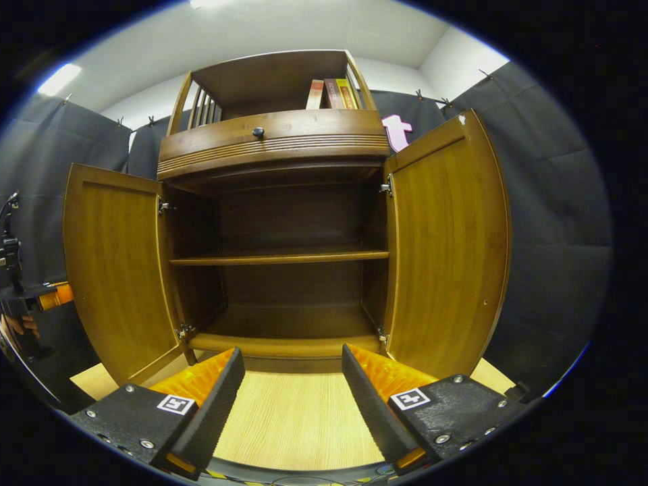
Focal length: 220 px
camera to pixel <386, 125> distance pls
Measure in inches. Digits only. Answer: 38.4
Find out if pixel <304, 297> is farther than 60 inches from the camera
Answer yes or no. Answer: no
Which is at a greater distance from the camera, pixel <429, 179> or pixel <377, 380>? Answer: pixel <429, 179>
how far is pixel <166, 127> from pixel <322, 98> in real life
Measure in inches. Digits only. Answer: 44.0
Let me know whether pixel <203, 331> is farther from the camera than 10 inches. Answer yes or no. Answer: yes
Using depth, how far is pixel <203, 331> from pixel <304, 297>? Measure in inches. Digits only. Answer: 17.3
